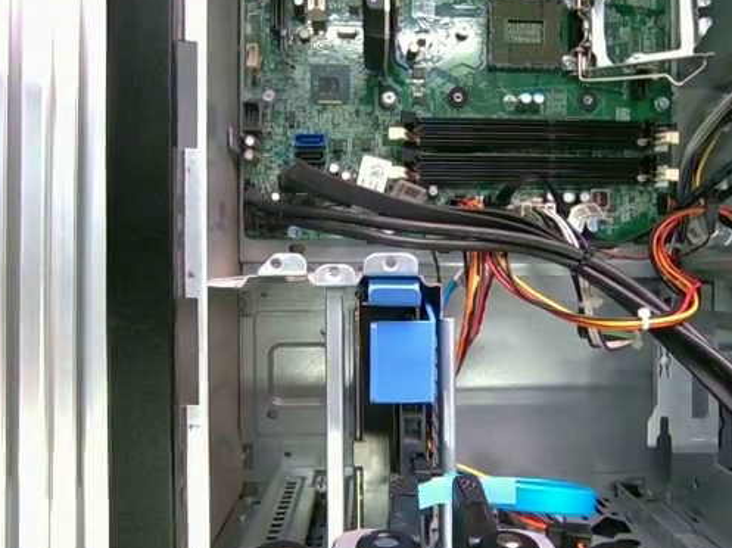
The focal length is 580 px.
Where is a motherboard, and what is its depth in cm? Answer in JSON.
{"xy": [420, 50], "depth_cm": 32.6}
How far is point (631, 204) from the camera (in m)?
0.34
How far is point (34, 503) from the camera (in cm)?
33.1
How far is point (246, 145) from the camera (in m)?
0.31
